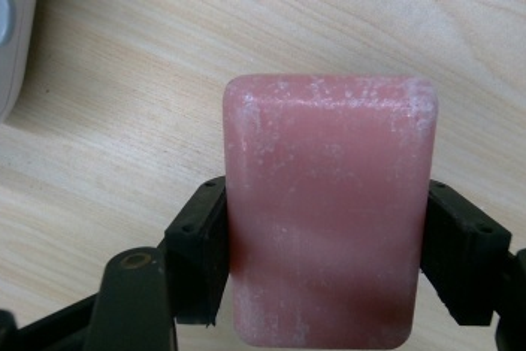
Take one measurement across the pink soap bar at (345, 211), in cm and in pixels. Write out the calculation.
Actual span: about 4.8 cm
Opposite edges: (229, 210), (423, 213)
Span in the image = sqrt((423 - 229)^2 + (213 - 210)^2) = 194 px
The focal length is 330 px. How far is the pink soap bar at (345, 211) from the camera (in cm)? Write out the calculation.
Distance from the camera = focal length * actual span / span in the image = 330 * 4.8 / 194 = 8.2 cm
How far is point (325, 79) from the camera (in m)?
0.07
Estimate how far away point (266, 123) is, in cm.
7.4
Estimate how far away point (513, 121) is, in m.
0.15
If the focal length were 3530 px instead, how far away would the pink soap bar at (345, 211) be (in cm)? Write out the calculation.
Distance from the camera = focal length * actual span / span in the image = 3530 * 4.8 / 194 = 87.3 cm
